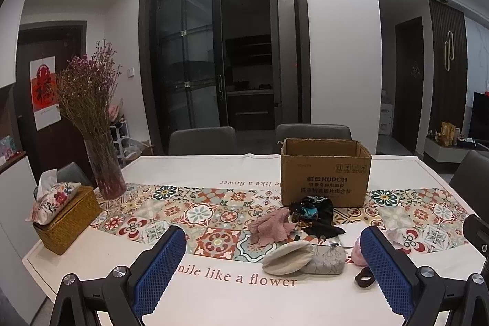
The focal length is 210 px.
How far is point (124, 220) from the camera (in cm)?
52.3
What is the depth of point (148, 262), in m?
0.076
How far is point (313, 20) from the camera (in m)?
1.317
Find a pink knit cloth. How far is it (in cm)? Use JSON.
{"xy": [270, 229], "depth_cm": 46.2}
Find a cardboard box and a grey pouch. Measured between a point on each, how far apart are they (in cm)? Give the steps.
Cardboard box: at (333, 170), depth ≈ 51.1 cm
Grey pouch: at (327, 261), depth ≈ 36.7 cm
Gap across the image ≈ 17.9 cm
Depth gap = 51.1 - 36.7 = 14.4 cm
Straight-line distance = √(gap across the image² + depth gap²) = √(17.9² + 14.4²) = 23.0 cm
